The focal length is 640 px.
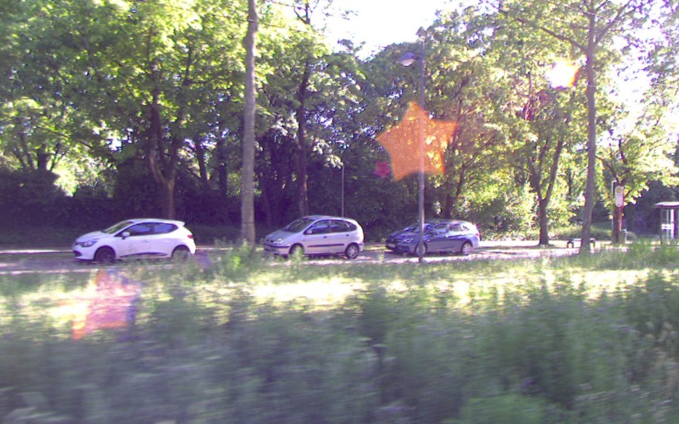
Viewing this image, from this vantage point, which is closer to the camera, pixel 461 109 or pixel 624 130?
pixel 461 109

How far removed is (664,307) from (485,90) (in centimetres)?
2833

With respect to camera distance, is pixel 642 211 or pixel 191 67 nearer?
pixel 191 67

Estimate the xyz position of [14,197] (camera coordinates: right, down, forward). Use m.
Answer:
(-15.06, -0.64, 28.66)

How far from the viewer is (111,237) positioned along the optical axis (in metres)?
20.5

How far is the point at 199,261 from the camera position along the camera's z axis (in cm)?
1342

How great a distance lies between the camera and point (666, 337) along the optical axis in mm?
5548

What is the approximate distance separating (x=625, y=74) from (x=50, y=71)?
946 inches

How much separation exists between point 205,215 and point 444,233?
522 inches

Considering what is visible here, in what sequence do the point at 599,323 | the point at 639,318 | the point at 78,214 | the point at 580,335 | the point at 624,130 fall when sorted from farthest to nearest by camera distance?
the point at 624,130 > the point at 78,214 > the point at 639,318 > the point at 599,323 > the point at 580,335

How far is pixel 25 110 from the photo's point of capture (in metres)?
26.3

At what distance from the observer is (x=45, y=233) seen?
2835 centimetres

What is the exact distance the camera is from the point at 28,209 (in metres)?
29.1

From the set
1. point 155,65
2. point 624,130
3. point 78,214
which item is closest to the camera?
point 155,65

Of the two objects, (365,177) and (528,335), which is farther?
(365,177)

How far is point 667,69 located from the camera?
32.5 m

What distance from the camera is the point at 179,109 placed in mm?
21985

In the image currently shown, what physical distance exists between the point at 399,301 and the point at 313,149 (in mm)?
30463

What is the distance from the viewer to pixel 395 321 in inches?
198

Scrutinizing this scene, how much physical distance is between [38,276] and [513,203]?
38457 millimetres

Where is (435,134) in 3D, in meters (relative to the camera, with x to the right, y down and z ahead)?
(4.75, -3.75, 32.74)

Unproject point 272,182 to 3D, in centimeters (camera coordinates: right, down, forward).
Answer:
(-409, -168, 3834)

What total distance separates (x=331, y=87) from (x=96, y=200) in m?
13.2
